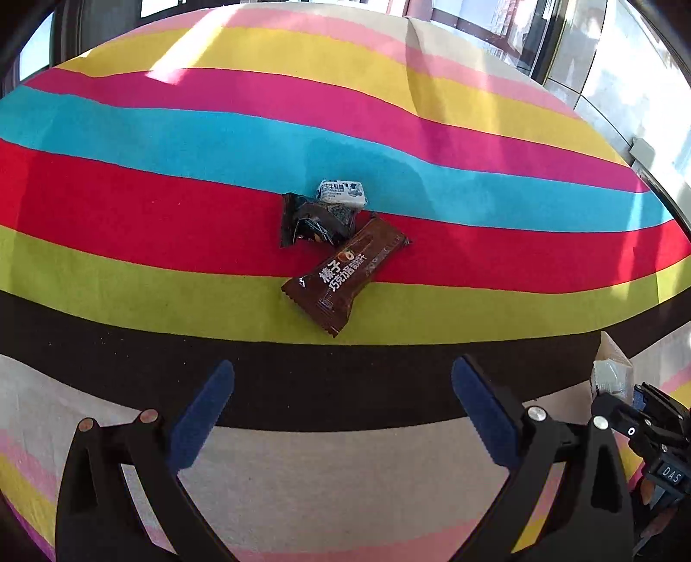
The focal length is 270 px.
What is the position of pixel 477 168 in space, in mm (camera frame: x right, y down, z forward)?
(131, -115, 222)

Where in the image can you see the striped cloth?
(172, 142)

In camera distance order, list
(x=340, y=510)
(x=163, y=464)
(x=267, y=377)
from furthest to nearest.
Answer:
1. (x=267, y=377)
2. (x=340, y=510)
3. (x=163, y=464)

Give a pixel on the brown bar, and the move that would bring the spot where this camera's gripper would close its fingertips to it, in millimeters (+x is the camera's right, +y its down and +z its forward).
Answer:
(345, 276), offset (1, -39, 11)

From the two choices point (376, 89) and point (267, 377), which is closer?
point (267, 377)

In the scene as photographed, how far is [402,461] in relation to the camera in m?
0.102

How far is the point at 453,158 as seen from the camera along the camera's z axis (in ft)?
0.713

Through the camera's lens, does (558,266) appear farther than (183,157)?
Yes

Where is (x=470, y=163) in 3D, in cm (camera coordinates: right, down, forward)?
(12.2, -11.8, 22.0)

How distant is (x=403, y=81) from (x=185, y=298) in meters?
0.240

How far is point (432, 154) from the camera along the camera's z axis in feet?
0.711

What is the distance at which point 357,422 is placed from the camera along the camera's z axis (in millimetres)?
111

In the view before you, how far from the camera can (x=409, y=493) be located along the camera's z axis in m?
0.092

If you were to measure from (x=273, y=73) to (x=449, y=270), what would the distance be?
0.209 m

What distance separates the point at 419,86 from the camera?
7.19 inches

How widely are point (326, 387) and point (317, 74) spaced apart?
224mm

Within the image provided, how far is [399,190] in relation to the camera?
21.0cm

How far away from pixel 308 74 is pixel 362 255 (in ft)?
0.516

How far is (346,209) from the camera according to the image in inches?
6.80
